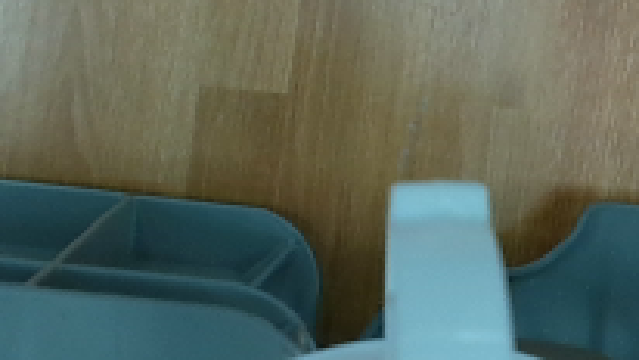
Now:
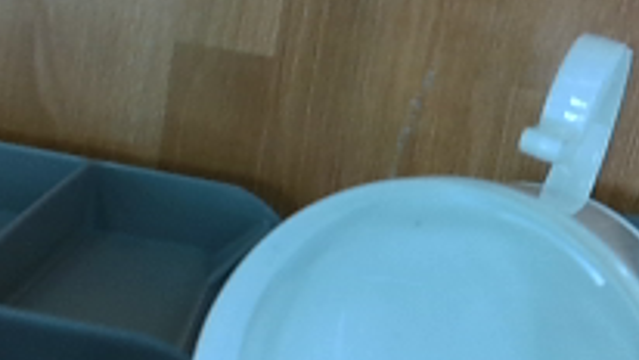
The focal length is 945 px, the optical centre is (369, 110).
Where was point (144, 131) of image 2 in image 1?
[172, 170]
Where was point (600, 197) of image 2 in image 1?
[576, 197]
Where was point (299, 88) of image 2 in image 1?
[311, 120]
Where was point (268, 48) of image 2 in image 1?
[282, 86]
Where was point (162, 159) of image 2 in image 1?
[190, 194]
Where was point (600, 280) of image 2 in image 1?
moved
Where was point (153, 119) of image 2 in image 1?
[182, 157]
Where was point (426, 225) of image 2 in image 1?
moved
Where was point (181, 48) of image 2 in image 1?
[206, 91]
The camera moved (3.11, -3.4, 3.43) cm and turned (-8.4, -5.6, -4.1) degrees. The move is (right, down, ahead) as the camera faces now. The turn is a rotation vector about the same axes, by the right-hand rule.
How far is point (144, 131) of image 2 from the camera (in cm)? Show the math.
In image 1: (172, 170)
Lens distortion: small
Without the rotation = (172, 170) rotated by (8.4, 5.6, 4.1) degrees = (268, 21)
Disparity in x = 268 - 144 = 124 px
Pixels from centre = 268 - 369 = -101 px
Depth = (focal length · move right - pixels from centre · move ahead) / disparity = (945 · 3.11 - (-101) · 3.43) / 124 = (2938.95 - (-346.43)) / 124 = 3285.38 / 124 = 26.5 cm
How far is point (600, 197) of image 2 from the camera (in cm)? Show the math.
In image 1: (576, 197)
Lens distortion: small
Without the rotation = (576, 197) rotated by (8.4, 5.6, 4.1) degrees = (672, 77)
Disparity in y = 77 - 197 = -120 px
Pixels from centre = 77 - 110 = -33 px
Depth = (focal length · move down - pixels from centre · move ahead) / disparity = (945 · (-3.4) - (-33) · 3.43) / (-120) = (-3213 - (-113.19)) / (-120) = -3099.81 / (-120) = 25.8 cm
